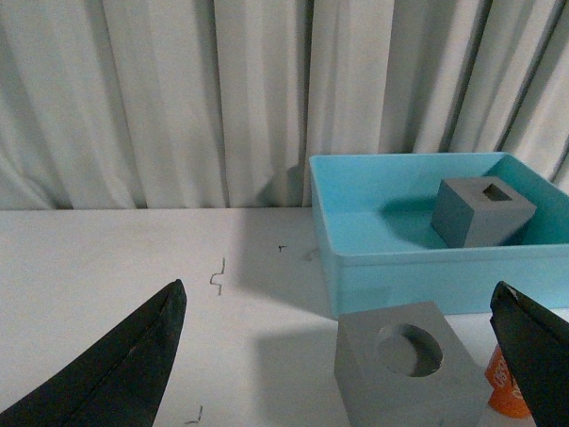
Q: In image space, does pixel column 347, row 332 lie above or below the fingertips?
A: Below.
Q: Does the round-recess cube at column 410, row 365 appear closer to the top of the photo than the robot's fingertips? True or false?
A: False.
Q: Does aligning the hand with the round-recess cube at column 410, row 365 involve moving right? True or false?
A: True
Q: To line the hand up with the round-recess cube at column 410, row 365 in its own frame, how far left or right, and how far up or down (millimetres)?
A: Right by 82 mm, down by 188 mm.
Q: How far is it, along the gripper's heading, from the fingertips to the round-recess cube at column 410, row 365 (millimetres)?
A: Roughly 117 mm.
